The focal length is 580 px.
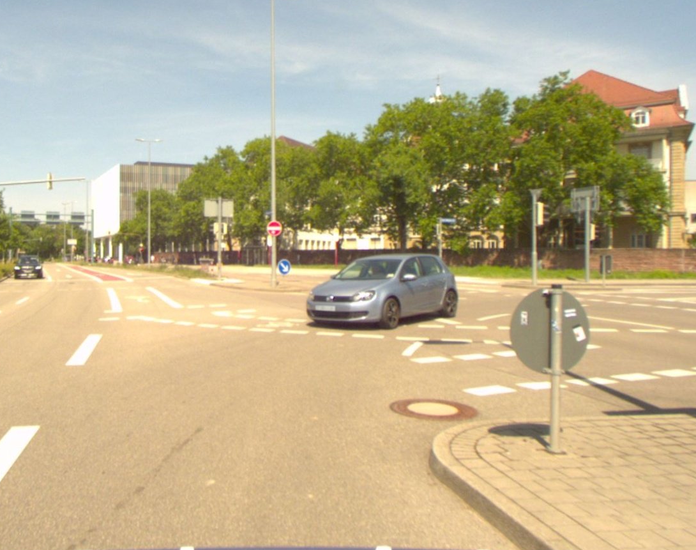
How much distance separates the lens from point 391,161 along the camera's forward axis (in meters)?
49.7

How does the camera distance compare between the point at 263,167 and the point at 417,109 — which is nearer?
the point at 417,109

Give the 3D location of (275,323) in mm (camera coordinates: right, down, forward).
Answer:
(-1794, 1136, 13732)

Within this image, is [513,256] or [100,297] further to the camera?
[513,256]

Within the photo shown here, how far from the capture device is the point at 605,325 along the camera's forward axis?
1400 centimetres

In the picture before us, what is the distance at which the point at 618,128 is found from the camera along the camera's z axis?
61715 mm

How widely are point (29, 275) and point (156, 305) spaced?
2304 cm

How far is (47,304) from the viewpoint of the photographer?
59.6 feet

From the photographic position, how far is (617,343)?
11.6 m

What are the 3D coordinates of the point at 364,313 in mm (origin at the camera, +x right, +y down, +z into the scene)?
(197, 765, 12139)

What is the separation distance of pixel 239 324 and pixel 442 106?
5856 centimetres

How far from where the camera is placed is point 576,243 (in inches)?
2918

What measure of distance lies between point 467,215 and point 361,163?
750 inches

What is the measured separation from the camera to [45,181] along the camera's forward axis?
27010 millimetres

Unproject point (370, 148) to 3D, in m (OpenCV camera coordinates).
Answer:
(1.80, -14.12, 67.84)

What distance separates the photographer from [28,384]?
269 inches

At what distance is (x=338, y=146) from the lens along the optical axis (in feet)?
229

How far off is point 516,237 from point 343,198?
2078 centimetres

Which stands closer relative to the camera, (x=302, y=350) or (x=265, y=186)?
(x=302, y=350)

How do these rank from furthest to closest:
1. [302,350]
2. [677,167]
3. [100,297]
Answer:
[677,167]
[100,297]
[302,350]

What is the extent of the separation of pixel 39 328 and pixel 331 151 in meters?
60.4

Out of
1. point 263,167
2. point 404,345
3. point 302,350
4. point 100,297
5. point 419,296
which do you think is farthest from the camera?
point 263,167

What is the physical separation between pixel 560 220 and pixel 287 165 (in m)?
32.1
